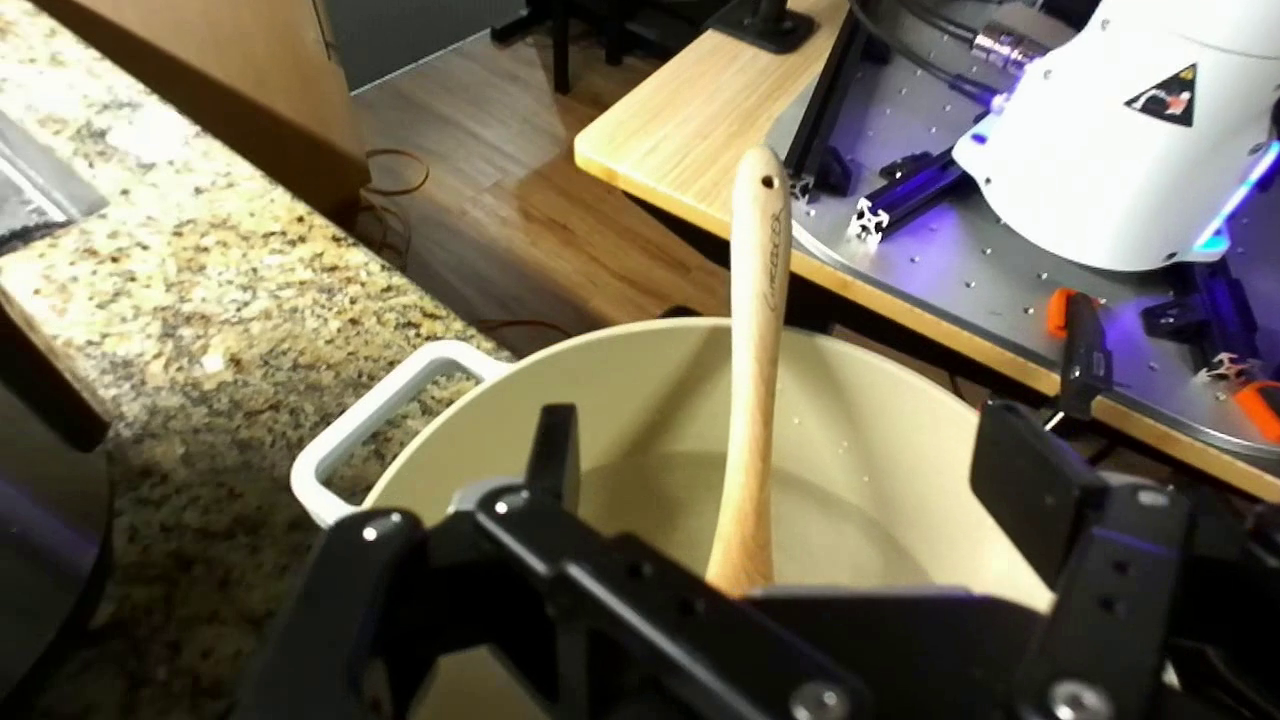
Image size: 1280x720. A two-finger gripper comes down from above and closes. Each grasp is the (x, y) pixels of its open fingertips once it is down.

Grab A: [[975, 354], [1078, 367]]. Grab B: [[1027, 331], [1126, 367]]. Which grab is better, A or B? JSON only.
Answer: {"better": "B", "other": "finger_hits_object"}

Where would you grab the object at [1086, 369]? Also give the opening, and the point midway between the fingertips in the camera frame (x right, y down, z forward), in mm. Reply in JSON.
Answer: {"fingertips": [[1023, 343], [1128, 376]], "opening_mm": 61, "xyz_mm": [262, -1, 447]}

